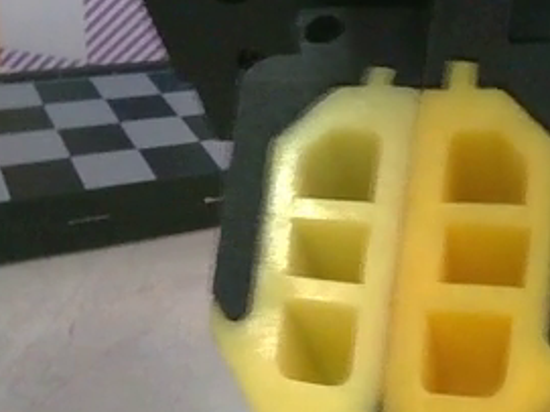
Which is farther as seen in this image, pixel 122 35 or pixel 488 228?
pixel 122 35

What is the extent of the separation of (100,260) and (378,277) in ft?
1.248

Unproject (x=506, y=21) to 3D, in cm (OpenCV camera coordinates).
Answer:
(3.1, -2.4, 10.5)

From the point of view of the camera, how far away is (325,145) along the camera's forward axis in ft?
0.359

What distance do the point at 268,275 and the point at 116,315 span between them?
0.328 metres

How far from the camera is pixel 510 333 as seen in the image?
0.093 meters

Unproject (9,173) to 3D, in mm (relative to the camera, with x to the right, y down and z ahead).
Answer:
(-147, -17, 458)

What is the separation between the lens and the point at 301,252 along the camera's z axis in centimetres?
10.8

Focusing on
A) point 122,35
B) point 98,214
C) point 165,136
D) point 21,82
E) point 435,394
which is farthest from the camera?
point 122,35

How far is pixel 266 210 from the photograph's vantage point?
10.8cm

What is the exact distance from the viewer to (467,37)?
106 mm

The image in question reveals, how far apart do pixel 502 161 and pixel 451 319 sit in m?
0.022

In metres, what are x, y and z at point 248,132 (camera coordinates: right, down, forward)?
(-0.003, -0.010, 0.113)

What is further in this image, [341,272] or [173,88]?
[173,88]

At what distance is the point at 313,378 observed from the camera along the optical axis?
0.353ft

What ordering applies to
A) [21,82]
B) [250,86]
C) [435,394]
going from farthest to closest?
[21,82] → [250,86] → [435,394]

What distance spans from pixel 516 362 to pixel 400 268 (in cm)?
1.8

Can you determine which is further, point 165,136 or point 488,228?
point 165,136

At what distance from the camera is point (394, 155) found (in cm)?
10.4

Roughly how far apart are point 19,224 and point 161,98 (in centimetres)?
16.2

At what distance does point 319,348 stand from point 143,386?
282 mm

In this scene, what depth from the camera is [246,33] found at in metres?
0.134

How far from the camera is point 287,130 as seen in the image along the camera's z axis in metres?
0.111
